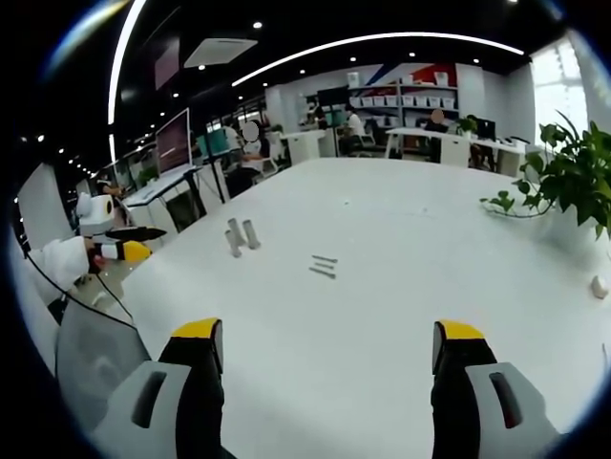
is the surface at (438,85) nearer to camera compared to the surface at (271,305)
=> no
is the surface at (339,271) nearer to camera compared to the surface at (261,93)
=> yes
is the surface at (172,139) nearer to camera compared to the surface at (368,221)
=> no
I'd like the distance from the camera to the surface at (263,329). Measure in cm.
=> 26.0 centimetres
